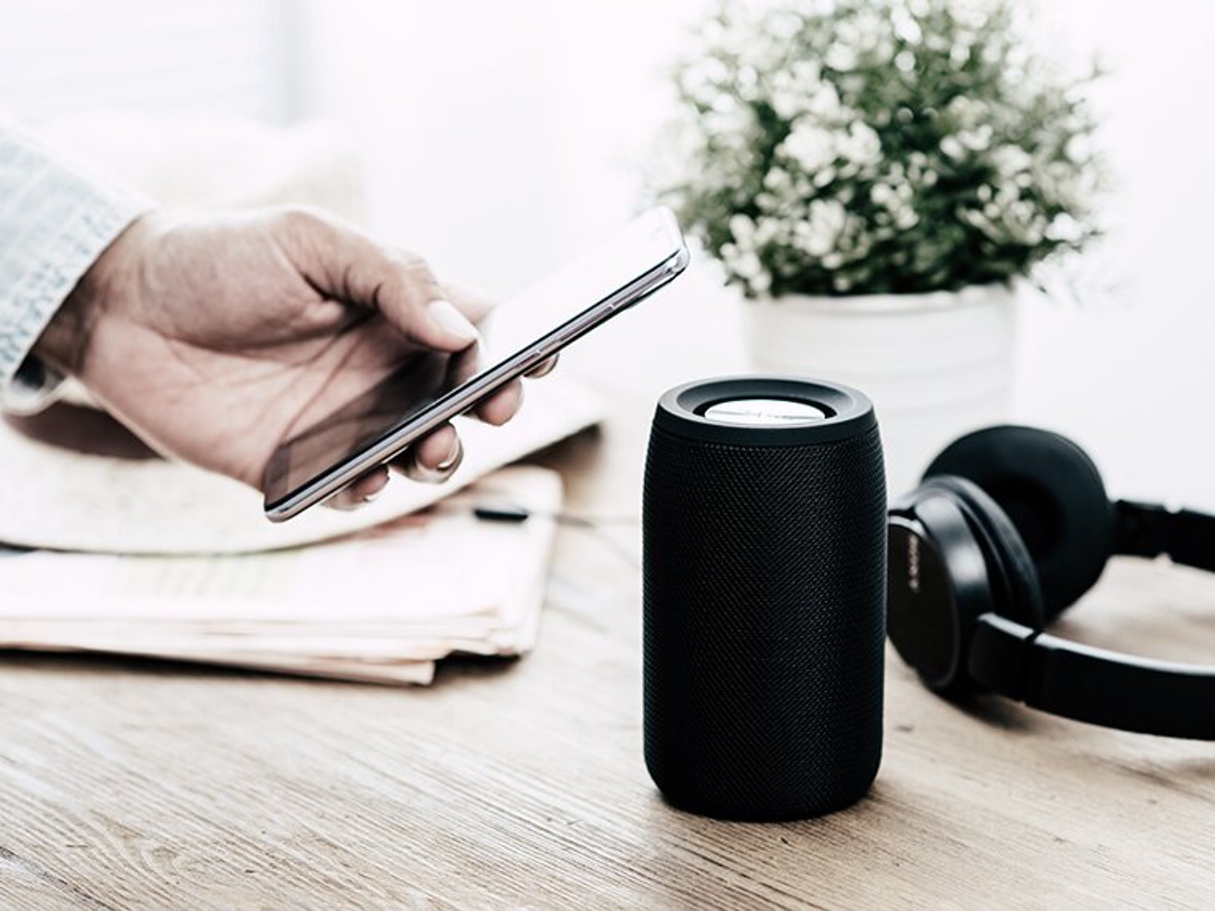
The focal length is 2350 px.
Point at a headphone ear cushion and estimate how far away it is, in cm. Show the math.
Location: (1041, 502)
Endpoints: (983, 430), (1099, 577)
Span in pixels = √((1099 − 983)² + (577 − 430)²) = 187 px
True span ≈ 6.6 cm
Distance = focal length × true span / span in pixels = 2350 × 6.6 / 187 = 82.9 cm
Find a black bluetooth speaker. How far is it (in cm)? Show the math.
Location: (764, 598)
Endpoints: (761, 819), (764, 377)
Span in pixels = √((764 − 761)² + (819 − 377)²) = 442 px
True span ≈ 13.0 cm
Distance = focal length × true span / span in pixels = 2350 × 13.0 / 442 = 69.1 cm
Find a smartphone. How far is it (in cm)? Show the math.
Location: (474, 365)
Endpoints: (266, 499), (678, 234)
Span in pixels = √((678 − 266)² + (499 − 234)²) = 490 px
True span ≈ 16.0 cm
Distance = focal length × true span / span in pixels = 2350 × 16.0 / 490 = 76.7 cm
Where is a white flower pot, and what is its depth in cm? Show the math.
Location: (900, 358)
Endpoints: (747, 330), (1009, 384)
Span in pixels = √((1009 − 747)² + (384 − 330)²) = 268 px
True span ≈ 10.7 cm
Distance = focal length × true span / span in pixels = 2350 × 10.7 / 268 = 93.8 cm
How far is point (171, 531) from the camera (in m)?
0.90
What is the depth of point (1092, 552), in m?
0.83
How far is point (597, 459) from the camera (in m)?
1.06
